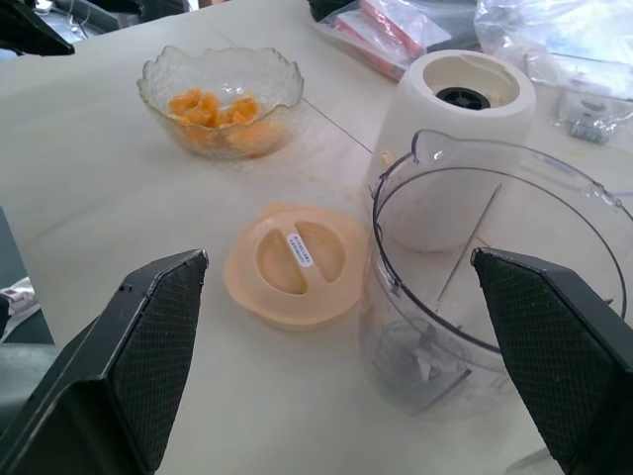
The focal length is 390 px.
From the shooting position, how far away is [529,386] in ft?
0.250

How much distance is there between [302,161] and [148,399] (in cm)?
39.2

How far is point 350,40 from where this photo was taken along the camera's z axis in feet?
1.814

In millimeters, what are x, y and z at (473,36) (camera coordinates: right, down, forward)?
(225, -279, 532)

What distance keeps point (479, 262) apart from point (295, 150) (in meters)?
0.371

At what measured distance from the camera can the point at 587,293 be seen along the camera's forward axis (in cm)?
6.9

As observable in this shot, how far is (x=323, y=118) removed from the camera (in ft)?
1.605

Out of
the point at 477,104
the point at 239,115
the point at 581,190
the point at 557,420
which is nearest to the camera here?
the point at 557,420

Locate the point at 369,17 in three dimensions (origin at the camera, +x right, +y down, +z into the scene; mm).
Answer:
(84, -318, 557)

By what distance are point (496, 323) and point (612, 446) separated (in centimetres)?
3.6

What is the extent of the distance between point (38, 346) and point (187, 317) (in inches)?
18.20

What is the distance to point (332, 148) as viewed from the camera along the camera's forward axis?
455 mm

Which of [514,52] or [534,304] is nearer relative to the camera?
[534,304]

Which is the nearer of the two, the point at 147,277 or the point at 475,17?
the point at 147,277

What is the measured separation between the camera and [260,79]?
477mm

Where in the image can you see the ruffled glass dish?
(158, 79)

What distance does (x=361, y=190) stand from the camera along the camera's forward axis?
41.5cm

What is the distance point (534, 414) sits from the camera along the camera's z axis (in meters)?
0.075
